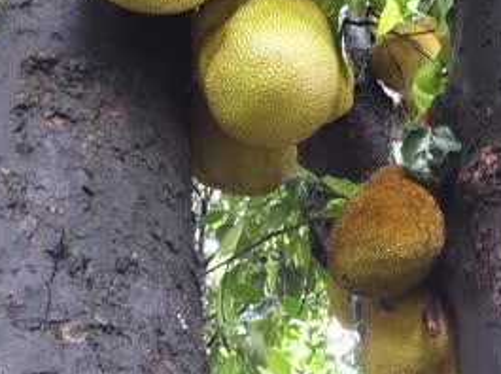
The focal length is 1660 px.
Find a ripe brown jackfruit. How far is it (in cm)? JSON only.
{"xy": [386, 237], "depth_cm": 274.4}
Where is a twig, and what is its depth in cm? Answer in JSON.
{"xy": [258, 244], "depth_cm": 356.7}
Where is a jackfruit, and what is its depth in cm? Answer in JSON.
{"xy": [271, 70], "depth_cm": 265.9}
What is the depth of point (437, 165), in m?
2.719
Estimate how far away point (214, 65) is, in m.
2.690
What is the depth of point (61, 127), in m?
2.502
